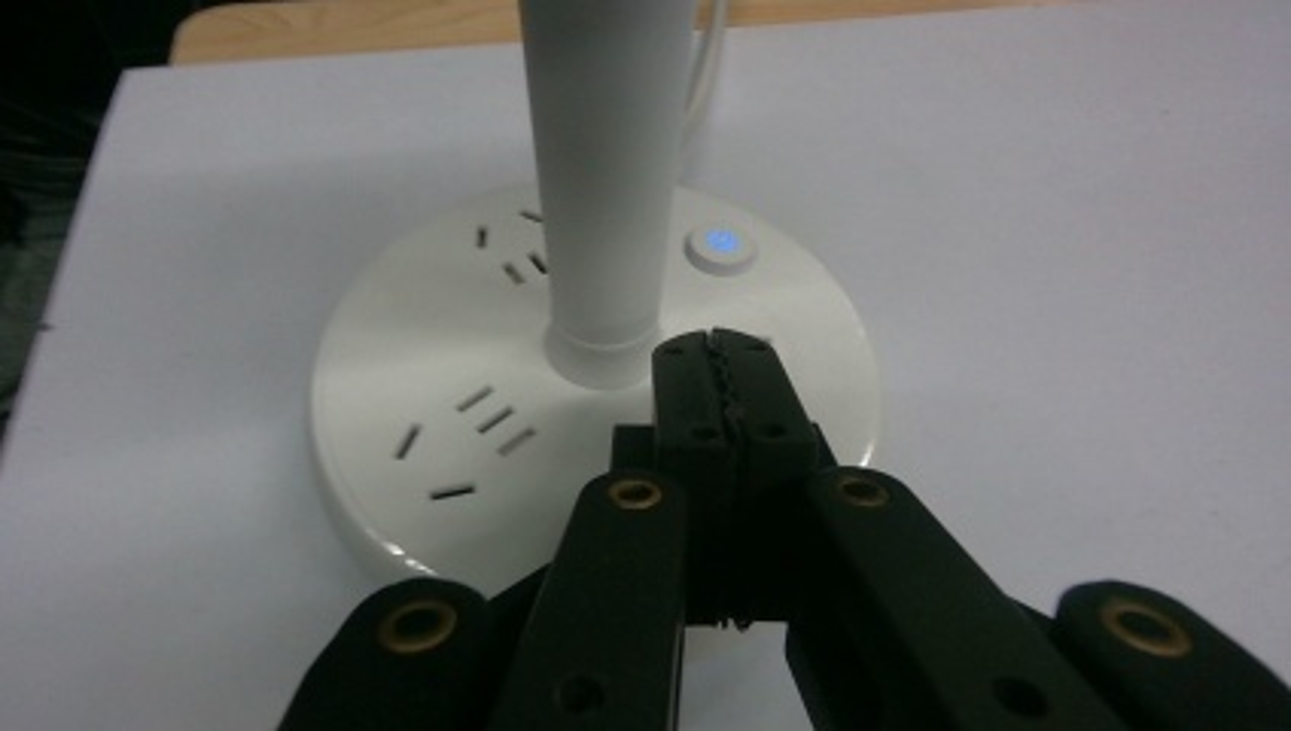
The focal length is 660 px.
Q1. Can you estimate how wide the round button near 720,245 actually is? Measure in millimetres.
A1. 17 millimetres

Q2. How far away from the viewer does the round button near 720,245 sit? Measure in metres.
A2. 0.155 metres

